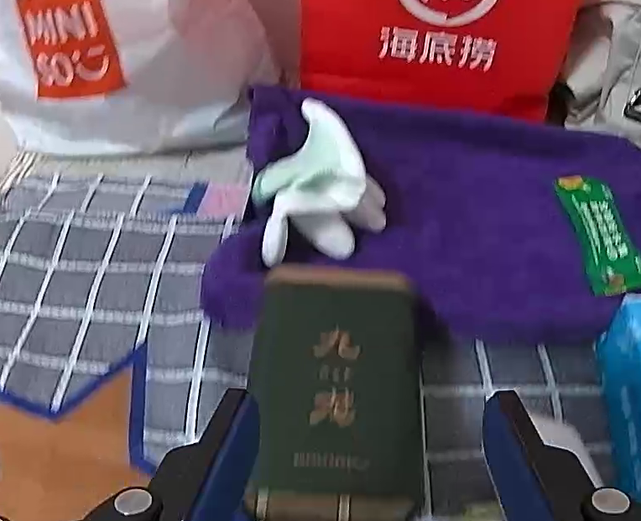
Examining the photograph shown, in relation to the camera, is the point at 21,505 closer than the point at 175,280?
Yes

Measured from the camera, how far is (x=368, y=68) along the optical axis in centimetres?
41.6

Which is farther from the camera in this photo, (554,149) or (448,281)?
(554,149)

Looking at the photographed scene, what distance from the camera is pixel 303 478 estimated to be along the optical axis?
0.636ft

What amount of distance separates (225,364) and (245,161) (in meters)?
0.194

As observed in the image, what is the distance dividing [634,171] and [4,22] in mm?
542

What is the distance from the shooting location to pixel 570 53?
0.425 metres

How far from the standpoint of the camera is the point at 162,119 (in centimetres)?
38.1

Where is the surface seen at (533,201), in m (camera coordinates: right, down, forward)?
(0.174, -0.049, 0.397)

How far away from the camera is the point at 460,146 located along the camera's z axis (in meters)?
0.434

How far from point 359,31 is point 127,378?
31.2 centimetres

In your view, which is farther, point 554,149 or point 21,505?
point 554,149

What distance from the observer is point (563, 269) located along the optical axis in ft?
1.146

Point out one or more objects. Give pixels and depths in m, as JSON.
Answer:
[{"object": "purple towel", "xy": [464, 234], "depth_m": 0.368}, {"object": "dark green box", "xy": [334, 398], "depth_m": 0.217}, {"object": "green packet", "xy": [607, 234], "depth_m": 0.365}]

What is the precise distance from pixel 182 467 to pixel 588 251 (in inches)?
14.18

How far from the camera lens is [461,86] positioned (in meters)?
0.415

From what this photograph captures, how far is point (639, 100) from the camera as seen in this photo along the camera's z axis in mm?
397

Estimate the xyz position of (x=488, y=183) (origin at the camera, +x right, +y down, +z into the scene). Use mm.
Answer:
(139, -65, 410)
